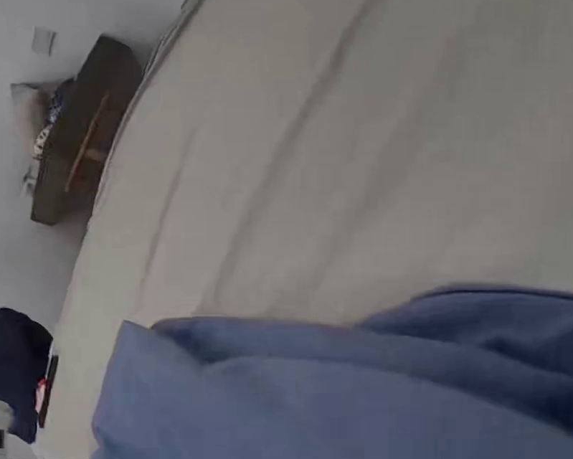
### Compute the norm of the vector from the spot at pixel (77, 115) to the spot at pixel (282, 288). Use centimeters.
155.5 centimeters.

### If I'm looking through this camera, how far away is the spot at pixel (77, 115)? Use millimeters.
1424 millimeters.

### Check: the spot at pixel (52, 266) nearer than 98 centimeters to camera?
No.

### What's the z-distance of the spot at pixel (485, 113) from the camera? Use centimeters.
11.8 centimeters.

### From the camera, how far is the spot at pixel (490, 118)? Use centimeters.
11.6 centimeters.

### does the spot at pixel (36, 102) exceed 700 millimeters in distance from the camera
Yes.

